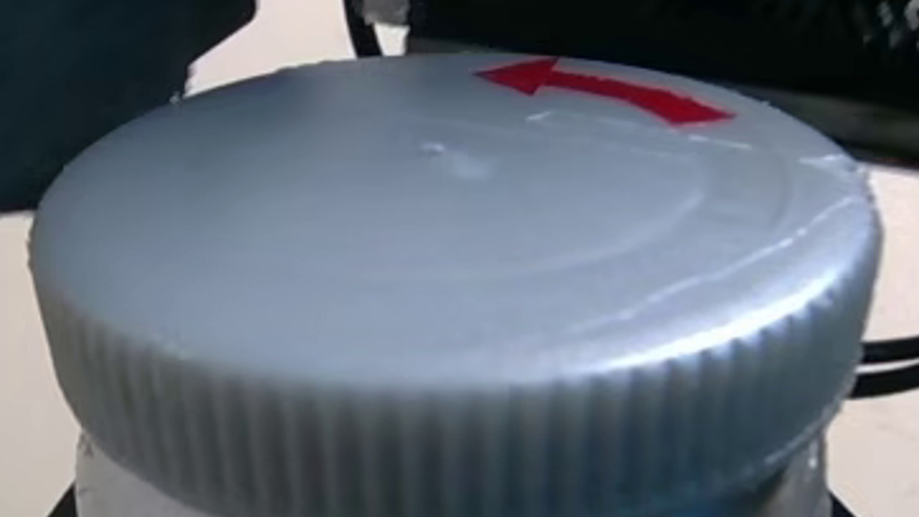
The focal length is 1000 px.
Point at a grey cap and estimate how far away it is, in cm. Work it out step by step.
Position in the image: (416, 302)
Opposite edges: (39, 301), (867, 301)
Size in pixels = 867 − 39 = 828 px
Actual size ≈ 5.3 cm
Depth = focal length × actual size ÷ size in pixels = 1000 × 5.3 ÷ 828 = 6.4 cm
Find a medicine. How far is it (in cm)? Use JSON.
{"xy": [456, 358], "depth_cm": 5.5}
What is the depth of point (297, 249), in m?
0.065
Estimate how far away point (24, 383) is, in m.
0.309
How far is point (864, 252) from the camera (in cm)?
6.3
